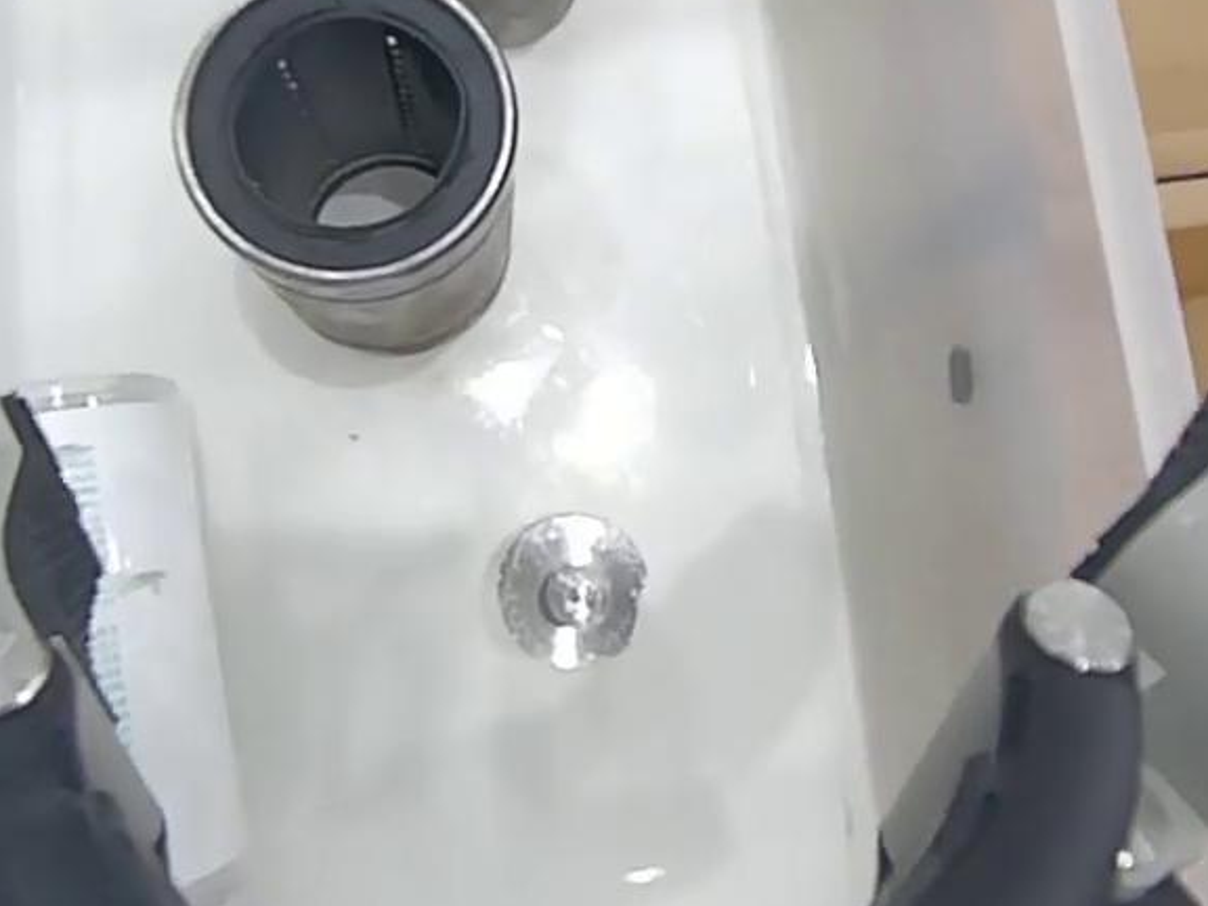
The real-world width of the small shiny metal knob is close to 0.030 metres.
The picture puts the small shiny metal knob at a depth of 0.208 metres.
